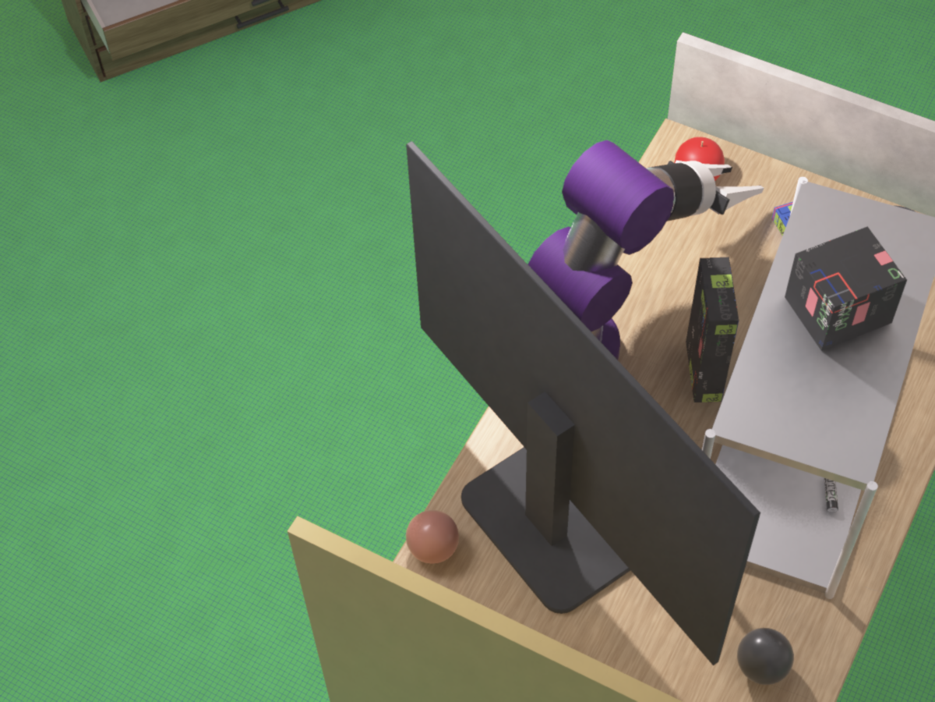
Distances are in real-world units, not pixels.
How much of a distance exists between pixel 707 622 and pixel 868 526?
1.198ft

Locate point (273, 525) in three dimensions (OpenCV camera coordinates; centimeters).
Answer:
(-37.0, 33.2, 299.2)

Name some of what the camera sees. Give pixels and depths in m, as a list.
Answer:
- box [845, 288]: 1.760 m
- ball [765, 656]: 1.836 m

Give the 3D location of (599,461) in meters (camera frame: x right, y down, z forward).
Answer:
(0.148, 0.124, 1.763)

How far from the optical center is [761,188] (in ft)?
7.10

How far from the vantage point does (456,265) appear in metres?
1.83

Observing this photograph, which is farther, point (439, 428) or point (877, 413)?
point (439, 428)

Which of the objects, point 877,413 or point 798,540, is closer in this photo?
point 877,413

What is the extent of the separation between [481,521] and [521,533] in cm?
5.3

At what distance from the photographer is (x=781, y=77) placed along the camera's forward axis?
2.27m

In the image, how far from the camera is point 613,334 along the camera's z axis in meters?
2.13

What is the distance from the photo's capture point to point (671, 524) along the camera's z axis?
1.68 meters

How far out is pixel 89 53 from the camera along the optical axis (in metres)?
3.60

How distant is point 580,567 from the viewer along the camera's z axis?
196.4 centimetres

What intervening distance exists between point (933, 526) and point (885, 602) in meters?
0.19

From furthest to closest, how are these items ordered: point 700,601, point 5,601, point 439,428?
point 439,428, point 5,601, point 700,601

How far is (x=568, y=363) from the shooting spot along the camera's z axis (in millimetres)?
1691

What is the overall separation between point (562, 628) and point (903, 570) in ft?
3.95
